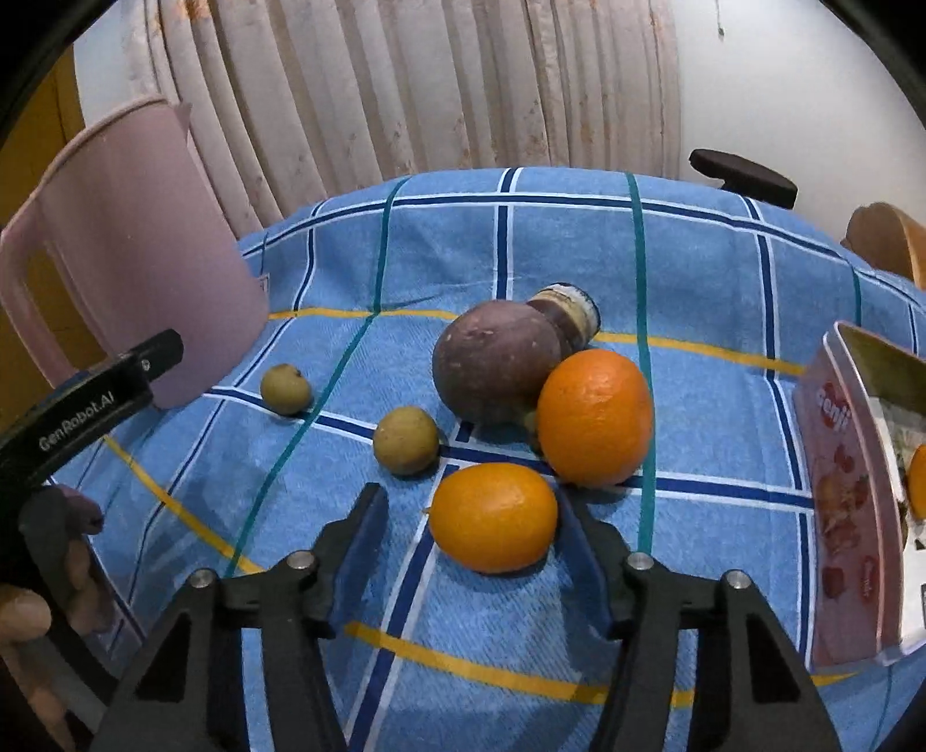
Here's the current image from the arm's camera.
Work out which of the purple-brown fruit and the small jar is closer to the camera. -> The purple-brown fruit is the nearer one.
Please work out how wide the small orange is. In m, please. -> The small orange: about 0.039 m.
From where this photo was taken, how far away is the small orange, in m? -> That's 0.094 m.
